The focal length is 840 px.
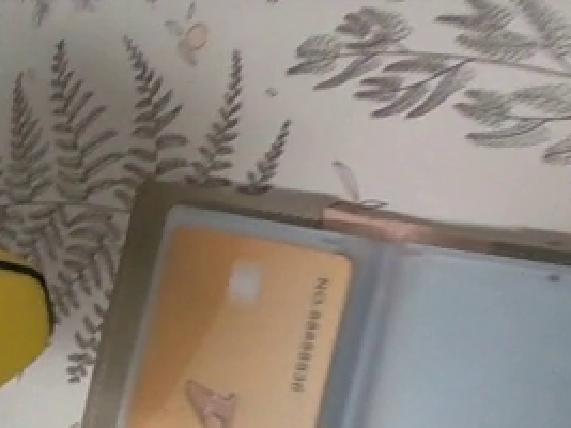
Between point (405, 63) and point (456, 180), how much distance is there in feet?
0.106

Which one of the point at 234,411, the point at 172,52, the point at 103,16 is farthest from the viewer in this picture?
the point at 103,16

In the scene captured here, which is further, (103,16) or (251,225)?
(103,16)

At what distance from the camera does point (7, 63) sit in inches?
11.19

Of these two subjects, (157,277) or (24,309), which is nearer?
(24,309)

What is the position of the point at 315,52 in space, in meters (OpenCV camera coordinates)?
(0.008, -0.039, 0.210)

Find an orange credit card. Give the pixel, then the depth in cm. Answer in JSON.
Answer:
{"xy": [217, 416], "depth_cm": 18.9}

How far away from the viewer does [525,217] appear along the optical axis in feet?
0.553

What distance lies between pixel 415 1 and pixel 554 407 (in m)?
0.100

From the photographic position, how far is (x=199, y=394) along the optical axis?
0.193 m

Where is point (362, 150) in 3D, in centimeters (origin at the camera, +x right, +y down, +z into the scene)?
(1.8, -1.4, 19.5)

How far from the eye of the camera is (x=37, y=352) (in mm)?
165

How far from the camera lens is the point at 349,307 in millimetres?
175

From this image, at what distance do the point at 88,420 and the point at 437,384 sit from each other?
3.95 inches

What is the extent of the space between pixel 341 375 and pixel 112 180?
0.334 feet

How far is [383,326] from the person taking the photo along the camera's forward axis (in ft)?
0.557

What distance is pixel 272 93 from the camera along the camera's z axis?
215 millimetres

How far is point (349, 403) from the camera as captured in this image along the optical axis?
17.0 centimetres
